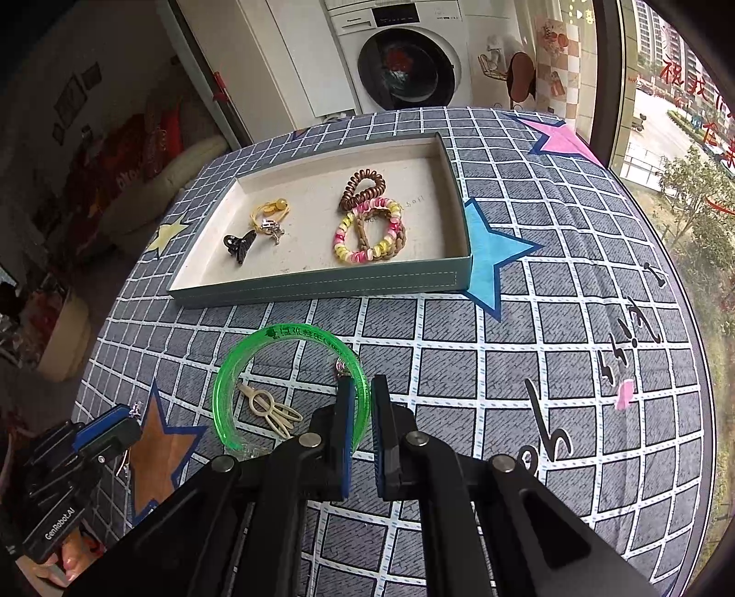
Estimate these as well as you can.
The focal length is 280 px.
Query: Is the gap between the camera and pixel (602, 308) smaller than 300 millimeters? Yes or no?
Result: yes
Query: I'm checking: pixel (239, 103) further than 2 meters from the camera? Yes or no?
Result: no
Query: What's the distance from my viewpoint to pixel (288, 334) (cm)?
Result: 13.5 centimeters
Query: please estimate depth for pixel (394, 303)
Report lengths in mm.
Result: 209 millimeters
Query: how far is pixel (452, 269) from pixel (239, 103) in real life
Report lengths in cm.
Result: 126.4 centimeters
